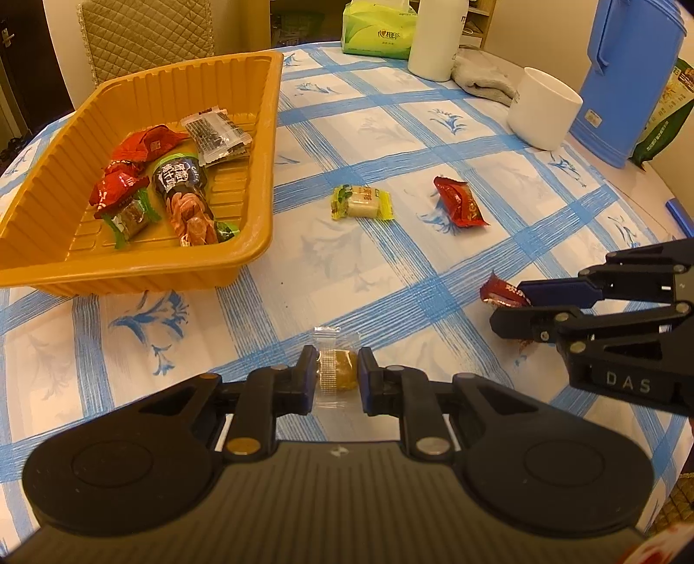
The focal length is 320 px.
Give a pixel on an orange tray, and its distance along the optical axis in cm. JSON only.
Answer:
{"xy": [260, 243], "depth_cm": 13.2}

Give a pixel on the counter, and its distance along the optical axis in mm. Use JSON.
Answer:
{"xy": [391, 130], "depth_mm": 305}

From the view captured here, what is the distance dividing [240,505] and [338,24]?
1.50m

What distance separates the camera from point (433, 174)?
27.0cm

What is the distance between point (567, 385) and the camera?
0.556ft

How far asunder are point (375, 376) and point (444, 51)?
0.46 m

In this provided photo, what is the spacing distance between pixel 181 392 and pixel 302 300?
11.5 cm

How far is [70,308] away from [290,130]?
0.25 metres

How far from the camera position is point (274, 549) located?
3.5 cm

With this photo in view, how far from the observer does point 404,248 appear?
22.2 centimetres

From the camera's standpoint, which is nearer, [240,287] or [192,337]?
[192,337]

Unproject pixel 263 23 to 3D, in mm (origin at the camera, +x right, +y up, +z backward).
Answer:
(-223, 737, -721)

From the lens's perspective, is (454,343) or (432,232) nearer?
(454,343)

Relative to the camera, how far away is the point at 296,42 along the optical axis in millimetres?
1031

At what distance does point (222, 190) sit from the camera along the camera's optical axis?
24.1 centimetres

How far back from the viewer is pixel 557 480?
1.62 inches

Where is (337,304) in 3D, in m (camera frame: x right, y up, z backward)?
(-0.001, -0.018, -0.195)

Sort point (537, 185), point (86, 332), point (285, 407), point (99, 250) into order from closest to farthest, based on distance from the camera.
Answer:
point (285, 407) → point (86, 332) → point (99, 250) → point (537, 185)

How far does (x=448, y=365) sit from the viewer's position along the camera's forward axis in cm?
17.7
